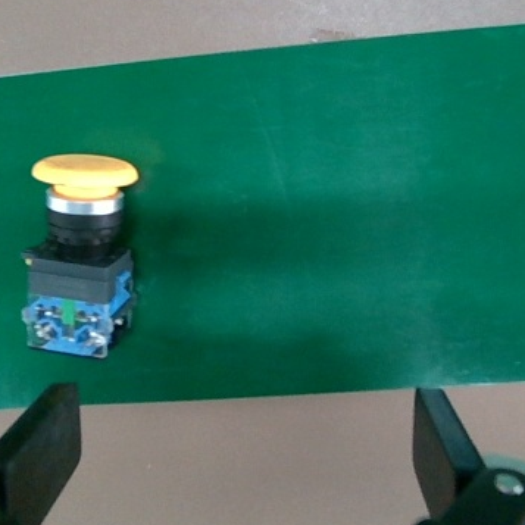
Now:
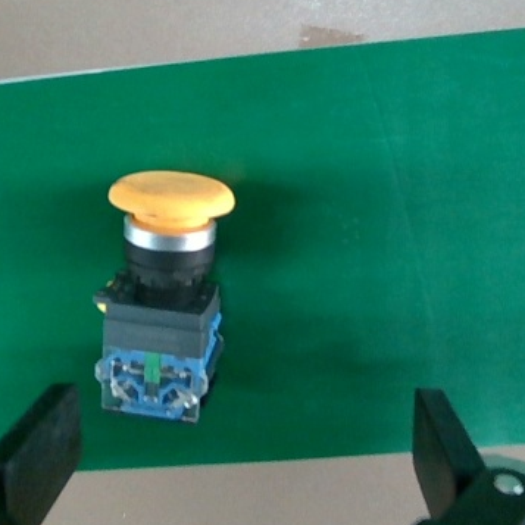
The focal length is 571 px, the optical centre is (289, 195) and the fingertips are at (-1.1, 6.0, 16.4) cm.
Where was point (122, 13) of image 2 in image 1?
[157, 18]
